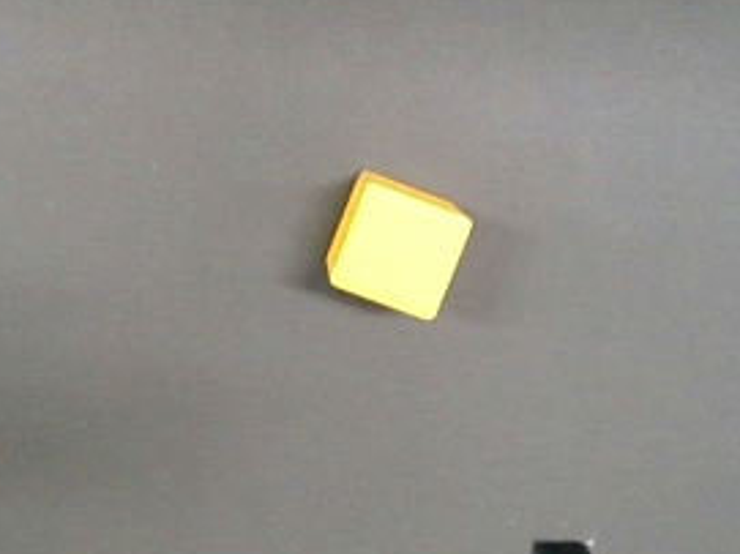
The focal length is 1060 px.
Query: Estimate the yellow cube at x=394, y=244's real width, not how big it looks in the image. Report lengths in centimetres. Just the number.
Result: 5.3
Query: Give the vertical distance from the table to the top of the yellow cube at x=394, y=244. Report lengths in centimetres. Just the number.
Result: 5.3
